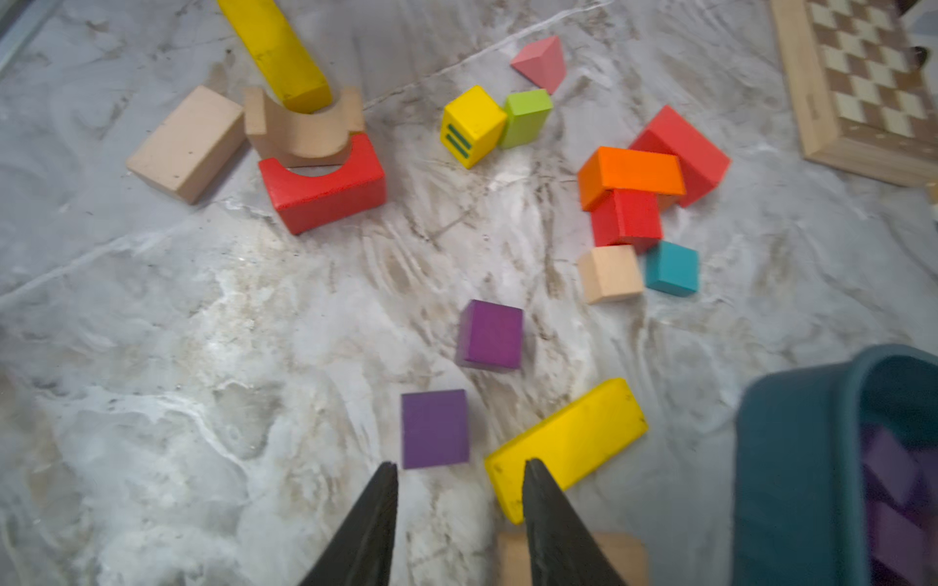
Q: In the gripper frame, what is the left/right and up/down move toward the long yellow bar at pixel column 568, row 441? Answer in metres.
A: right: 0.054 / down: 0.054
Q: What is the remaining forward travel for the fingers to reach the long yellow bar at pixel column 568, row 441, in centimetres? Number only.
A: 5.9
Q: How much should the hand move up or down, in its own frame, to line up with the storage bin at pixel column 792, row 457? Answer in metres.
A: down: 0.059
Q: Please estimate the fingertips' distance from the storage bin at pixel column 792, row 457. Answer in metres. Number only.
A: 0.187
